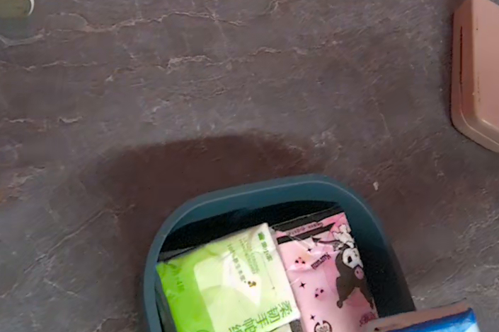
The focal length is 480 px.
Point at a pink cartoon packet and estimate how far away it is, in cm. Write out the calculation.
Position in the image: (318, 250)
Edges: (291, 291), (362, 269)
Size in the image = √((362 - 291)² + (291 - 269)²) = 74 px
Real size ≈ 4.7 cm
Distance = focal length · real size / size in the image = 480 · 4.7 / 74 = 30.5 cm
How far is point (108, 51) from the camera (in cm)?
35.4
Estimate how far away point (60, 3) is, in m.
0.352
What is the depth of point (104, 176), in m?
0.318
